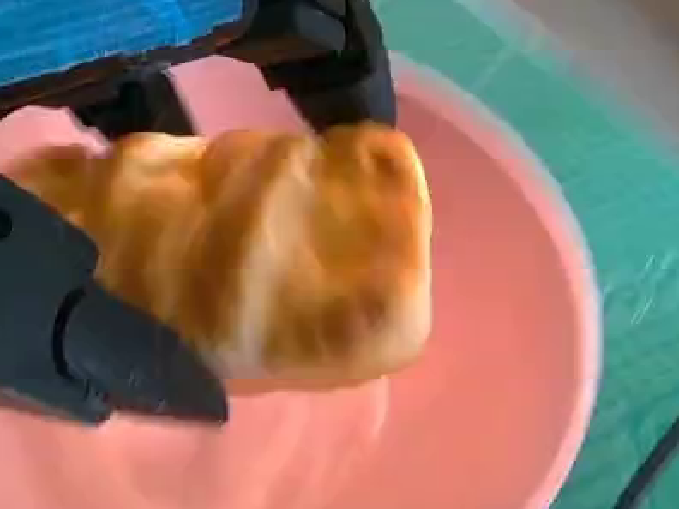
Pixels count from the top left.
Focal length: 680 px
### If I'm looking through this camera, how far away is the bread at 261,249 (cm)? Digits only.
12

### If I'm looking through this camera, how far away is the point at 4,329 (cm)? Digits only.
8

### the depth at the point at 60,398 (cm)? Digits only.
8

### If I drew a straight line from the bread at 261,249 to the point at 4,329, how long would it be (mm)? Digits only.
55

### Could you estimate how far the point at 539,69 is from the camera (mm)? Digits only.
399

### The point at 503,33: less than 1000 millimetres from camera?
Yes.

